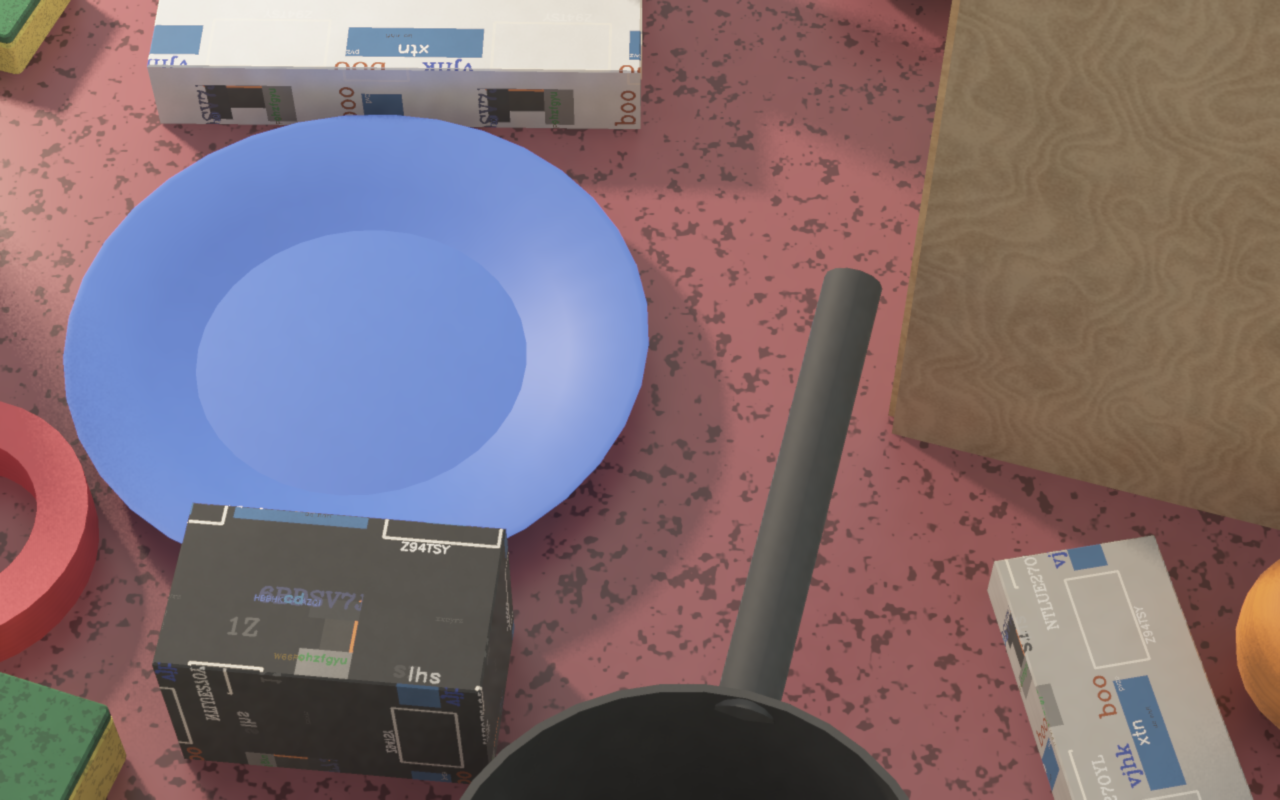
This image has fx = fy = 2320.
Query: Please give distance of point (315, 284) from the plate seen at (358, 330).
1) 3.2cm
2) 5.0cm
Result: 1
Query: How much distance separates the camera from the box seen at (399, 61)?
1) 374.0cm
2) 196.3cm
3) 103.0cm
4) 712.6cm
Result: 3
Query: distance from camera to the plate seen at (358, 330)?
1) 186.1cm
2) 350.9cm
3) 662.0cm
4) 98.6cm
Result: 4
